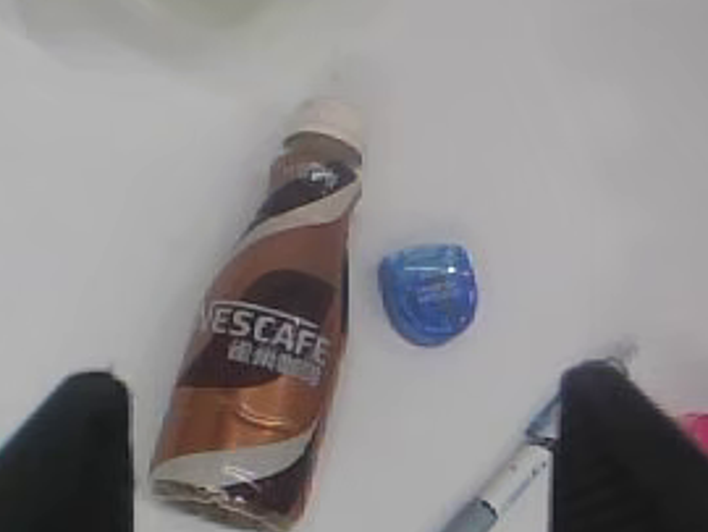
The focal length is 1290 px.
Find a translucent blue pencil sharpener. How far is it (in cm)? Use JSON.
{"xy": [428, 284], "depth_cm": 51.4}
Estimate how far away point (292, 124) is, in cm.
55.0
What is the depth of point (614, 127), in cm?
57.9
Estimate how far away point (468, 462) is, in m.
0.514
